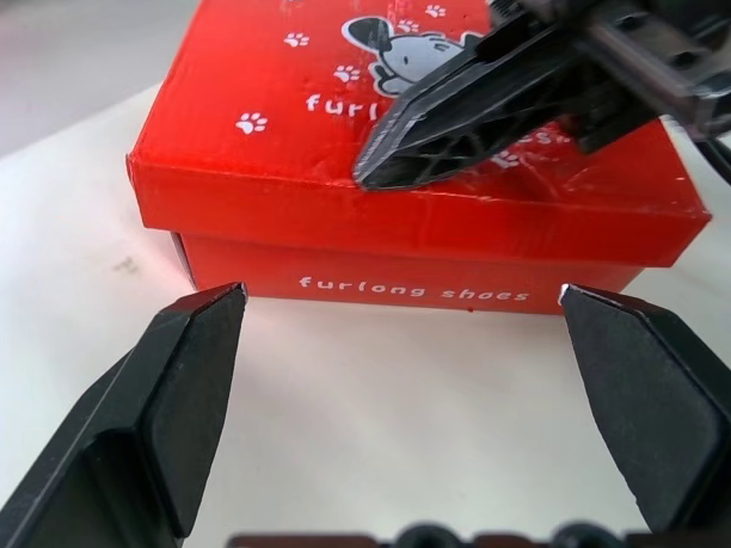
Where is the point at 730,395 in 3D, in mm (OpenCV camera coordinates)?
(49, 16, 62)

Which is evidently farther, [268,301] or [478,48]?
[268,301]

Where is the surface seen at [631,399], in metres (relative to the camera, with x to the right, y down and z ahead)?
(0.044, 0.021, 0.077)

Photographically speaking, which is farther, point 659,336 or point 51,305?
point 51,305

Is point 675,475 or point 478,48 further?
point 478,48

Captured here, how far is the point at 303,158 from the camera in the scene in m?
0.159

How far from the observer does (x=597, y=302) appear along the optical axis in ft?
0.292

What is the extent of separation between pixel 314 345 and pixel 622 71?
14.1 centimetres

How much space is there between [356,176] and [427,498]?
11.4 cm

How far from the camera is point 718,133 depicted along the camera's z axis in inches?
4.13

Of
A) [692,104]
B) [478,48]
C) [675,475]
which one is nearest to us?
[675,475]

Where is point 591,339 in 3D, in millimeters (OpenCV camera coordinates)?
(44, 13, 91)

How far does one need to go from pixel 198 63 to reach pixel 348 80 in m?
0.059

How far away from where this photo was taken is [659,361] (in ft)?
0.233

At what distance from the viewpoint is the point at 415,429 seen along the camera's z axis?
17.8cm

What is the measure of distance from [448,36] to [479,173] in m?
0.099

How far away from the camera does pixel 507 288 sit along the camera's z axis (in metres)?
0.203

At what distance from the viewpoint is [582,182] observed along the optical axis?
0.171 metres

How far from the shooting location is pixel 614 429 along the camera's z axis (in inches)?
3.20

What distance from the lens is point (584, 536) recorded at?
54 millimetres

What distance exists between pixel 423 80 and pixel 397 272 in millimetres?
75

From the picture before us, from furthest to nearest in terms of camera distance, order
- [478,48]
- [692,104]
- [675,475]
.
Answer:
[478,48] → [692,104] → [675,475]

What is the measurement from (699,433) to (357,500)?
12.1cm
